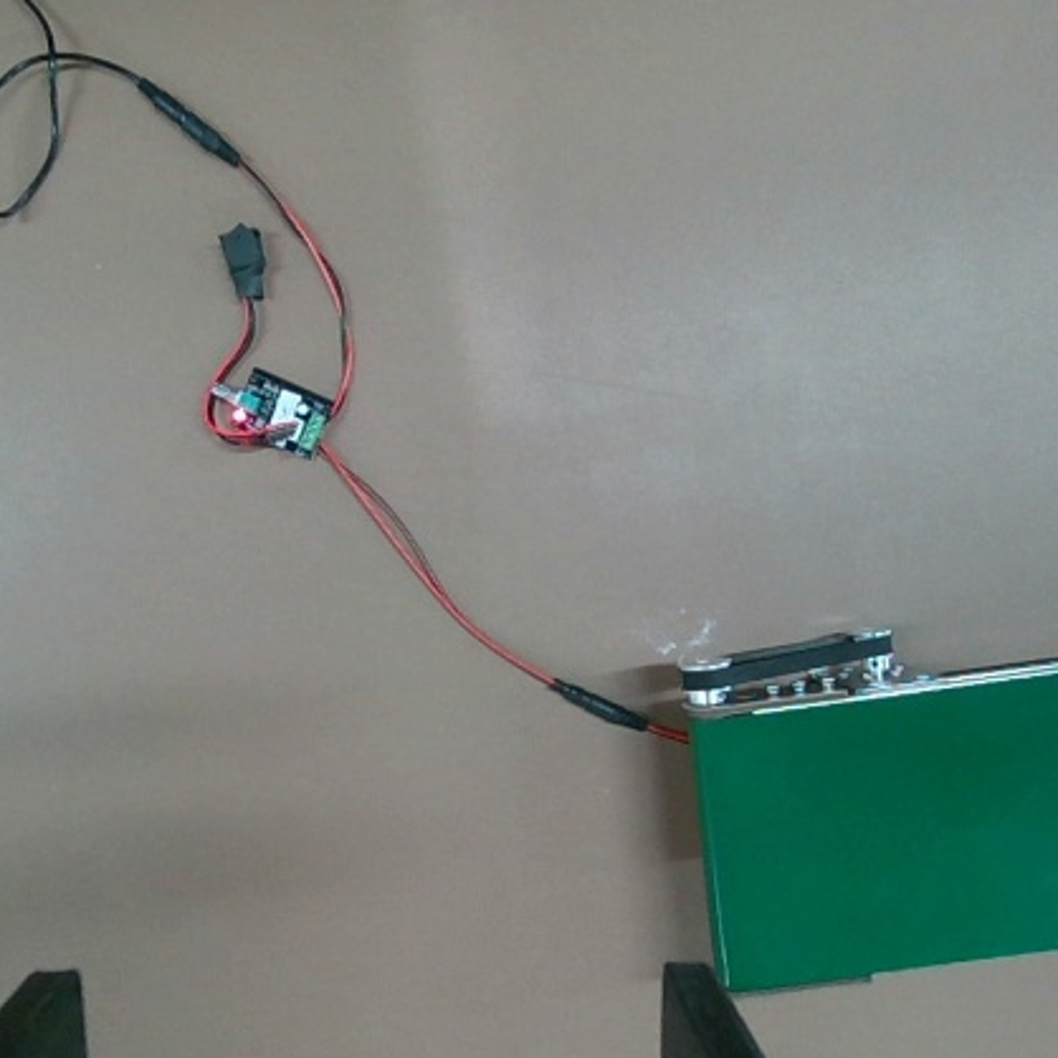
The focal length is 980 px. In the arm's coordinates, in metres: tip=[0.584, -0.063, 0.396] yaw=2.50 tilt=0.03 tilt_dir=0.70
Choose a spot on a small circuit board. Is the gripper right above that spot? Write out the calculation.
Small circuit board: at (277, 406)
Spot straight below the gripper: (428, 647)
Gap right in the image: about -0.080 m
Gap up in the image: about 0.137 m
Image right, in the arm's axes = (cos(yaw), sin(yaw)) = (cos(2.50), sin(2.50)) = (-0.801, 0.598)
Image up, in the arm's axes = (-sin(yaw), cos(yaw)) = (-0.598, -0.801)
Move = gap right * image right + gap up * image up = -0.080 * (-0.801, 0.598) + 0.137 * (-0.598, -0.801) = (-0.018, -0.158) m
Goal = tip + move = (0.584, -0.063) + (-0.018, -0.158) = (0.566, -0.221) m
Distance to move = sqrt((-0.018)^2 + (-0.158)^2) = 0.159 m
Lined up (within 0.02 m)? 0.159 >= 0.02, so no
